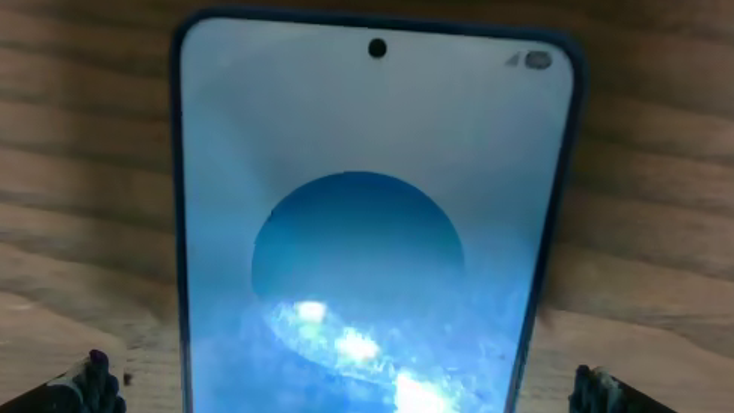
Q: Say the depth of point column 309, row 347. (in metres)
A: 0.104 metres
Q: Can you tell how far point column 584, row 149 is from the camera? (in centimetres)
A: 10.2 centimetres
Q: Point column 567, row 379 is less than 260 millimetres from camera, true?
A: Yes
